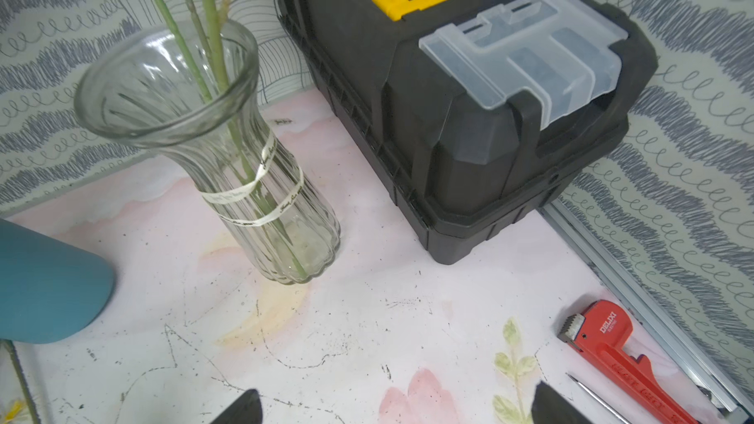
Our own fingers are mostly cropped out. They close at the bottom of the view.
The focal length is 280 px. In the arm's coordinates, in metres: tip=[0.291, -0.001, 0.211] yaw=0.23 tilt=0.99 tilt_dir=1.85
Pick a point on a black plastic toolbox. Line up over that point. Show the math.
Black plastic toolbox: pixel (473, 129)
Spot straight below the gripper: (410, 411)
Offset right in the image: about 0.046 m
Offset up in the image: about 0.141 m
Image right, in the arm's axes = (cos(yaw), sin(yaw)) = (cos(0.23), sin(0.23)) = (0.974, 0.228)
Image up, in the arm's axes = (-sin(yaw), cos(yaw)) = (-0.228, 0.974)
Move = offset right * image right + offset up * image up = 0.046 * (0.974, 0.228) + 0.141 * (-0.228, 0.974) = (0.013, 0.148) m
New position = tip + move = (0.291, -0.001) + (0.013, 0.148) = (0.304, 0.147) m
Distance to move = sqrt(0.013^2 + 0.148^2) = 0.149 m
Lined up already (within 0.02 m)? 0.149 >= 0.02, so no
